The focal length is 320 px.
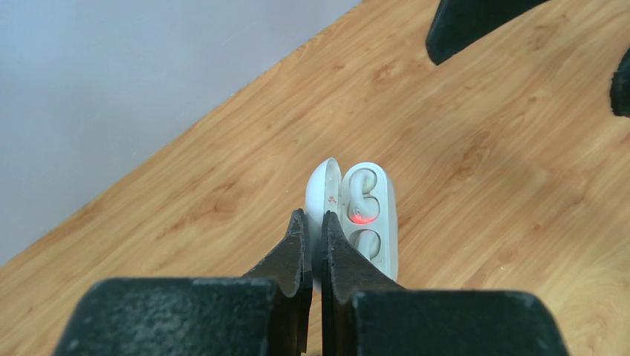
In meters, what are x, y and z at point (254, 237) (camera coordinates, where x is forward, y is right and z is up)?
(0.411, -0.085, -0.073)

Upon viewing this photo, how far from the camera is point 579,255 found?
338mm

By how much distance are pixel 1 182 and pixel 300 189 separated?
0.364 meters

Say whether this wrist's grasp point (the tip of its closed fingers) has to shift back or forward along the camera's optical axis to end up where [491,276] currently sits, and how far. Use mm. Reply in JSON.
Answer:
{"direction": "forward", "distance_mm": 196}

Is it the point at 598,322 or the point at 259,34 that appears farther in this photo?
the point at 259,34

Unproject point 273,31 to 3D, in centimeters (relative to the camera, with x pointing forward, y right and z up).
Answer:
(49.9, -7.3, 23.4)

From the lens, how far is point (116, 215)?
18.21 inches

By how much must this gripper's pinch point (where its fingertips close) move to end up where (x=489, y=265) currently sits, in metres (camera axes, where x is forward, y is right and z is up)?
(0.200, 0.187, -0.076)

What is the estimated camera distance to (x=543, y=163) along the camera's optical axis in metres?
0.389

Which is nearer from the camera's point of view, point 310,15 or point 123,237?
point 123,237

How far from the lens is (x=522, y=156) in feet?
1.305

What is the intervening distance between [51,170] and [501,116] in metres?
0.598

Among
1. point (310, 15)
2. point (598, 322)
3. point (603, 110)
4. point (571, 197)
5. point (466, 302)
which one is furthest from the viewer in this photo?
point (310, 15)

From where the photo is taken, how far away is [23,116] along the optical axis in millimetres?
357

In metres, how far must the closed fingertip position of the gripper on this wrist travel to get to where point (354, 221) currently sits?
0.017

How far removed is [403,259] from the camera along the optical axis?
368 millimetres

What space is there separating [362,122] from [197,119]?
0.261 metres

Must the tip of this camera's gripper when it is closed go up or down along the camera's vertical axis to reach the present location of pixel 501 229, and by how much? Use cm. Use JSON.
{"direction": "down", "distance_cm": 3.8}

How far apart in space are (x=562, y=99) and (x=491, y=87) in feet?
0.289

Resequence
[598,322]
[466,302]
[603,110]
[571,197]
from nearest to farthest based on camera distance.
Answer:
1. [466,302]
2. [598,322]
3. [571,197]
4. [603,110]

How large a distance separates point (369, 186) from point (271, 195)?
0.291 metres

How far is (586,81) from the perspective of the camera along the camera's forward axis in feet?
1.405

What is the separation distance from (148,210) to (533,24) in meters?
0.637

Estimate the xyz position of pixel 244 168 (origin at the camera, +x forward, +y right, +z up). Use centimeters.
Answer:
(45.9, -10.9, 1.8)

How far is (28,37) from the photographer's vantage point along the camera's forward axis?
31.8cm

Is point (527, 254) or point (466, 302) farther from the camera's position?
point (527, 254)

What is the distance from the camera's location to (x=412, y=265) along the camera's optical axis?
0.363 m
